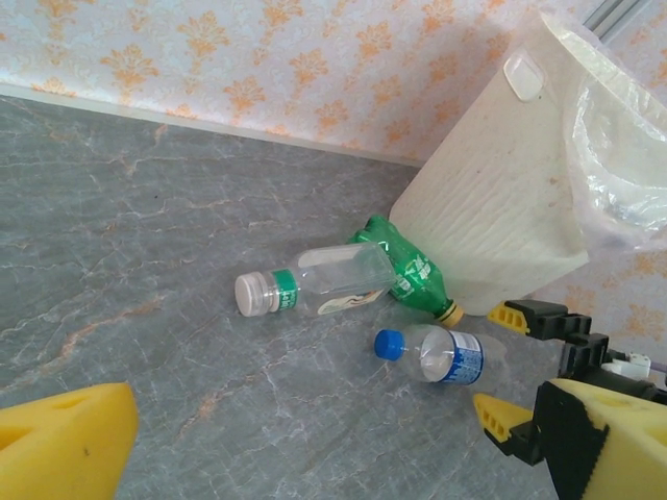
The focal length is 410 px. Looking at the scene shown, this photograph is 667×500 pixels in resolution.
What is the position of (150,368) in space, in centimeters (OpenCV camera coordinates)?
(-14.2, 9.3, 32.4)

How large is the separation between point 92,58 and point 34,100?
7.6cm

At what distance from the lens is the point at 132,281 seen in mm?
359

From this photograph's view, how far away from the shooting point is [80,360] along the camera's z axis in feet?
0.995

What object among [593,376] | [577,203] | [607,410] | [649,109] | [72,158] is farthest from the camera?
[649,109]

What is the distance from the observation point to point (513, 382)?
0.529 metres

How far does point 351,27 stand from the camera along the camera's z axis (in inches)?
20.69

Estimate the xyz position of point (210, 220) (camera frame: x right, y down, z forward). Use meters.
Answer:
(-0.128, -0.033, 0.441)

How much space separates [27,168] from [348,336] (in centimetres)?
34.9

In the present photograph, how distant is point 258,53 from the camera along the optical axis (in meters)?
0.511

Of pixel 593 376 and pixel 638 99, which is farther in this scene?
pixel 638 99

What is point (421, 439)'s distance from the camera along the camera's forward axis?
1.340 ft

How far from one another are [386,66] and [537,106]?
0.270m

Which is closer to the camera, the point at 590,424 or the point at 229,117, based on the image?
the point at 590,424

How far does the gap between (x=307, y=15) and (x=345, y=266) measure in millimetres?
313

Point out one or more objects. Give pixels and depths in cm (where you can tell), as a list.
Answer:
- white-capped bottle (313, 284): 39.7 cm
- green bottle (405, 274): 47.4 cm
- clear liner (615, 156)

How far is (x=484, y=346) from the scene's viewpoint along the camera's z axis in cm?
44.7

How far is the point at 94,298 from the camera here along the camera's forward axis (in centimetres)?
33.4
